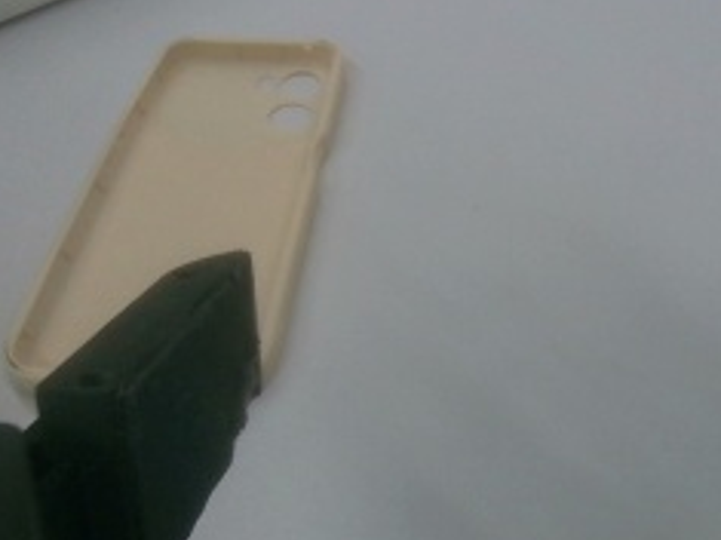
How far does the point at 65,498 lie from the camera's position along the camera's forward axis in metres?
0.07

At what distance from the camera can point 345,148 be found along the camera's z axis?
0.27 meters

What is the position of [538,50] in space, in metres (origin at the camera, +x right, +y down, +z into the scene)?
(0.081, -0.100, 0.293)

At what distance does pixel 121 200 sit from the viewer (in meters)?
0.26

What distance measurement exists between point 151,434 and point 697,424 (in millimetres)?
166

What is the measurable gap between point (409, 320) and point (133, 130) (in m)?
0.14

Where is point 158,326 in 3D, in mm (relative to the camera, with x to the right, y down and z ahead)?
(-22, 6, 79)

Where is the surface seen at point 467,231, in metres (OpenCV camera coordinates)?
(0.039, -0.014, 0.236)

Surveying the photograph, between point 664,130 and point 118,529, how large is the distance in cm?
24.9

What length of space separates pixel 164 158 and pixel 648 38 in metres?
0.22

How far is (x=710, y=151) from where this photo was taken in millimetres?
246

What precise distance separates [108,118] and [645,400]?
236mm

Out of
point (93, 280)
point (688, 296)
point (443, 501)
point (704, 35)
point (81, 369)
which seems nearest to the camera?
point (81, 369)

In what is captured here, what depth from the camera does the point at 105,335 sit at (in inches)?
3.10

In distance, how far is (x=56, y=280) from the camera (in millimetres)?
238

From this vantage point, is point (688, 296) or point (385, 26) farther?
point (385, 26)

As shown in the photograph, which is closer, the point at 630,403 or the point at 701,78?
the point at 630,403

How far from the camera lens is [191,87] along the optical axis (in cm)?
29.5

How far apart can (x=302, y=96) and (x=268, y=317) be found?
110 millimetres

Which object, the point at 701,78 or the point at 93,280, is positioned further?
the point at 701,78

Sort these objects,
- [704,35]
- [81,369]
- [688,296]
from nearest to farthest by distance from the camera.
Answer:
[81,369] → [688,296] → [704,35]

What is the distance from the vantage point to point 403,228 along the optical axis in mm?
239

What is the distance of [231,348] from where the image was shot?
3.54 inches
